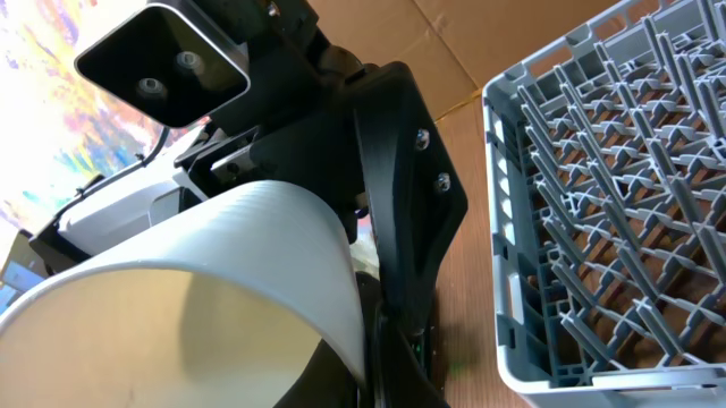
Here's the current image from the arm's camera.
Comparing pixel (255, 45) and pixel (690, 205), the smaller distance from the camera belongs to pixel (255, 45).
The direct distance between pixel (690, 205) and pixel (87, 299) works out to 42.5 cm.
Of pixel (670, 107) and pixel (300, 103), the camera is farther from pixel (670, 107).
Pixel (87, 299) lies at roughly 9.2 cm from the camera.
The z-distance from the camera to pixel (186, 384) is 11.2 cm.
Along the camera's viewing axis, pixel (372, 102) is 12.0 cm out.
